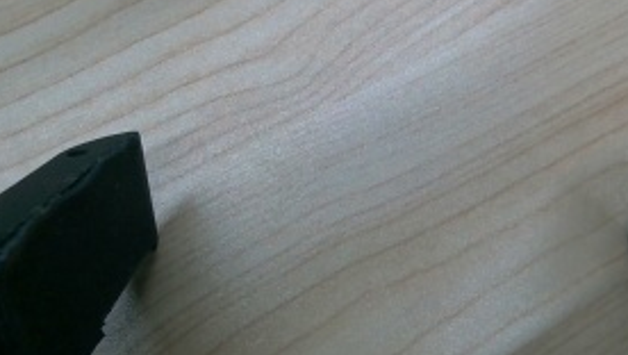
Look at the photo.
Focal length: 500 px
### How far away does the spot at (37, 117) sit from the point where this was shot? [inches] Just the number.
4.5

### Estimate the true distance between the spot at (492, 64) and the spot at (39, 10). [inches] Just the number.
4.3

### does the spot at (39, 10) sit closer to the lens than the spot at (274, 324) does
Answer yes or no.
No

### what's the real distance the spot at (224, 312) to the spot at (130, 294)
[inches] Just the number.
0.7

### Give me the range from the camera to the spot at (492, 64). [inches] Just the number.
4.3

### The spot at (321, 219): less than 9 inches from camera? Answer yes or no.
Yes

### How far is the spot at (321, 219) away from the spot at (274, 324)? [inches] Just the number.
0.9

